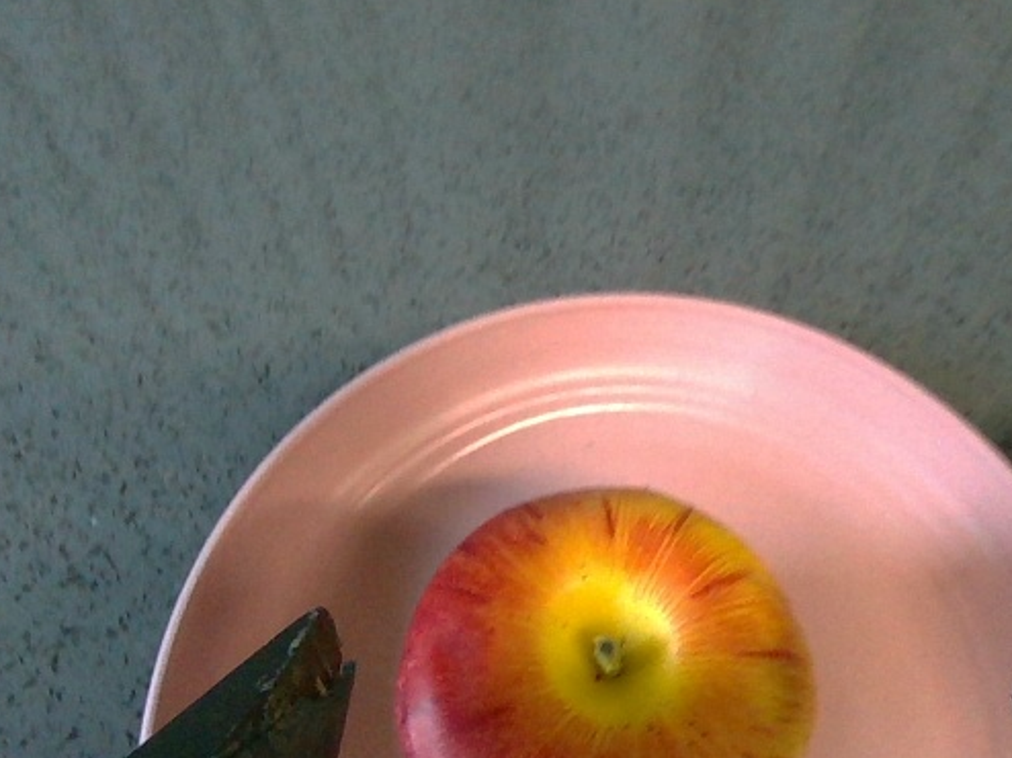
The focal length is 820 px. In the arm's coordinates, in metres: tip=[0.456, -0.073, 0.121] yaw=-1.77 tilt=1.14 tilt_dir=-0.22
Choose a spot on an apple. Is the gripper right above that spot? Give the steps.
Apple: at (607, 699)
Where the gripper would land: (643, 683)
Error right in the picture ≈ -0.006 m
Error up in the picture ≈ -0.002 m
Picture right, in the arm's axes = (cos(yaw), sin(yaw)) = (cos(-1.77), sin(-1.77)) = (-0.198, -0.980)
Picture up, in the arm's axes = (-sin(yaw), cos(yaw)) = (0.980, -0.198)
Move = error right × picture right + error up × picture up = -0.006 × (-0.198, -0.980) + (-0.002) × (0.980, -0.198) = (-0.001, 0.006) m
Target = tip + move = (0.456, -0.073) + (-0.001, 0.006) = (0.455, -0.067) m
Distance to move = √((-0.001)² + 0.006²) = 0.006 m
Lined up (within 0.02 m)? 0.006 < 0.02, so yes
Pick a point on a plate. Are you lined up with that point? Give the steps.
Plate: at (863, 562)
Where the gripper would land: (643, 683)
Error right in the picture ≈ 0.062 m
Error up in the picture ≈ 0.052 m
Picture right, in the arm's axes = (cos(yaw), sin(yaw)) = (cos(-1.77), sin(-1.77)) = (-0.198, -0.980)
Picture up, in the arm's axes = (-sin(yaw), cos(yaw)) = (0.980, -0.198)
Move = error right × picture right + error up × picture up = 0.062 × (-0.198, -0.980) + 0.052 × (0.980, -0.198) = (0.039, -0.071) m
Target = tip + move = (0.456, -0.073) + (0.039, -0.071) = (0.495, -0.144) m
Distance to move = √(0.039² + (-0.071)²) = 0.081 m
Lined up (within 0.02 m)? 0.081 ≥ 0.02, so no
